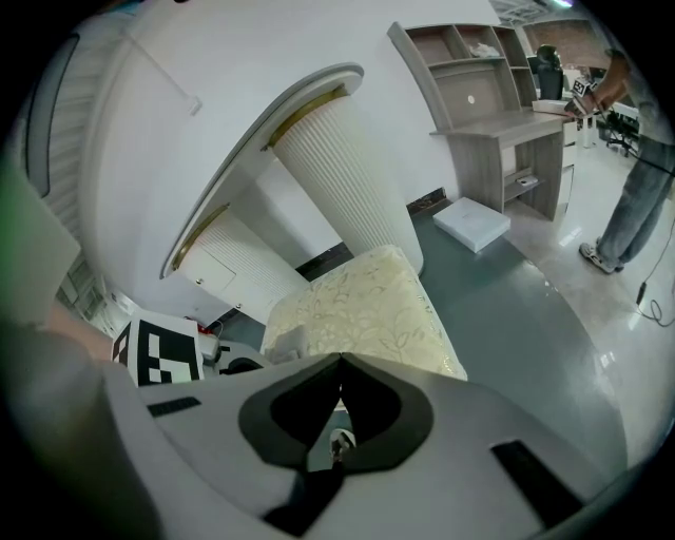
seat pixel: 359,307
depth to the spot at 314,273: 1.186 metres
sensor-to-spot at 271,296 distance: 0.772 metres
